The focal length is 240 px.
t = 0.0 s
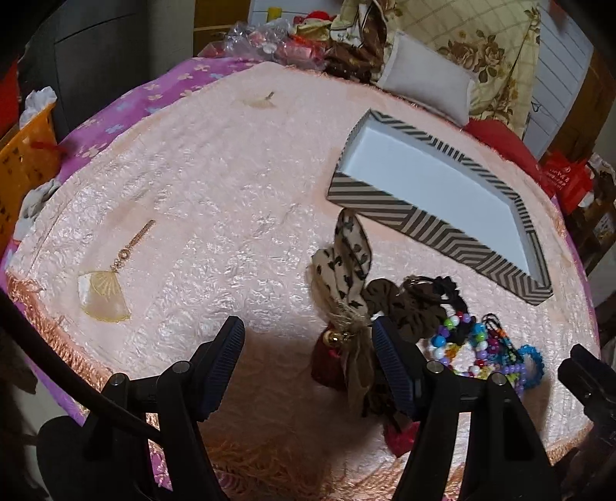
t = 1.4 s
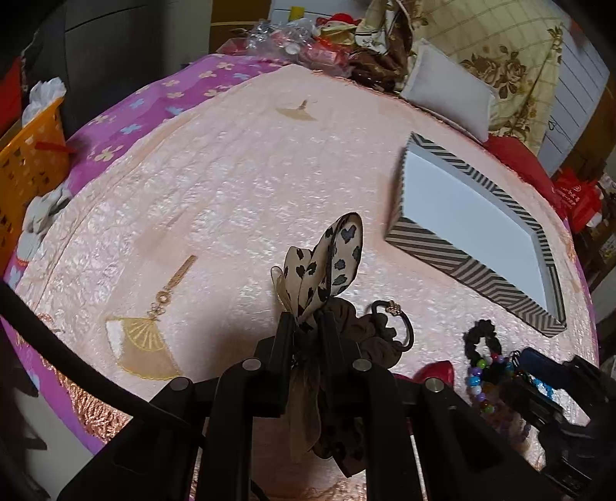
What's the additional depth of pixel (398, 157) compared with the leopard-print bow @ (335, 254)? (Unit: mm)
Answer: 211
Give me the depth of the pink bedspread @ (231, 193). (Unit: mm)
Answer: 215
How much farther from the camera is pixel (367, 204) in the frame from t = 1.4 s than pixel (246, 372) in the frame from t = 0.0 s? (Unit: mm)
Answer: 108
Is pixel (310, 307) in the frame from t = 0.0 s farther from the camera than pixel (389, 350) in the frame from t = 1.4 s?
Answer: yes
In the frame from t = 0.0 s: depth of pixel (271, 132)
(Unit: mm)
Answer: 291
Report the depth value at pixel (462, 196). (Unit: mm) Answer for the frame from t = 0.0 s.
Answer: 293
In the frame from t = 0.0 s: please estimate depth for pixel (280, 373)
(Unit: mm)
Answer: 138
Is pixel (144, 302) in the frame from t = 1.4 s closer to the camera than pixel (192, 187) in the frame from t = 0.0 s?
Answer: yes
